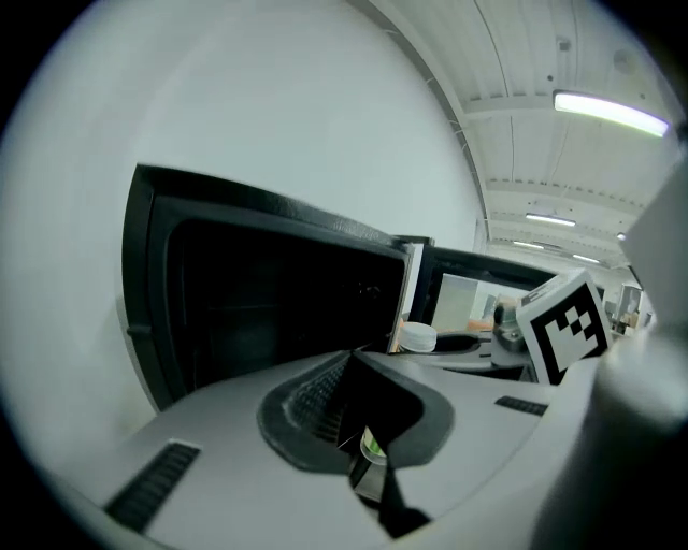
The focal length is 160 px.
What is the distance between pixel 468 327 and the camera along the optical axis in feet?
0.853

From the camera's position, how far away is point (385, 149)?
68.2 cm

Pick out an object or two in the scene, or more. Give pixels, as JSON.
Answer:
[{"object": "bottle", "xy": [373, 443]}]

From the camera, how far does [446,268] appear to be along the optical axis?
0.830ft

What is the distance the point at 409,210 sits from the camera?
35.82 inches

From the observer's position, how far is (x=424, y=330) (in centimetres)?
15.4

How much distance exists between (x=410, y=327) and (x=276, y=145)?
0.559 meters

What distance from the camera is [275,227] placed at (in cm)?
12.5

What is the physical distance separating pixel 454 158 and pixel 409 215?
1345 millimetres

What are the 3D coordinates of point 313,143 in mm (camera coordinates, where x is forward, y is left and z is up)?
(453, 116, 436)

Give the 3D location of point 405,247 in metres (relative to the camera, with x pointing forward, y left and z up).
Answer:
(0.280, -0.104, 0.046)

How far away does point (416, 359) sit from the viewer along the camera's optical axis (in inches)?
5.01

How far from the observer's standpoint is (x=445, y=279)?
26.6cm

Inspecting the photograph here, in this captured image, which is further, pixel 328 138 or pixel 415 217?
pixel 415 217

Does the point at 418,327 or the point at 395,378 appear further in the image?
the point at 418,327

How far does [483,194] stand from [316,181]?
3.835 meters

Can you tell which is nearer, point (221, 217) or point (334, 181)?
point (221, 217)

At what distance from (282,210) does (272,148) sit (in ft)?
1.415
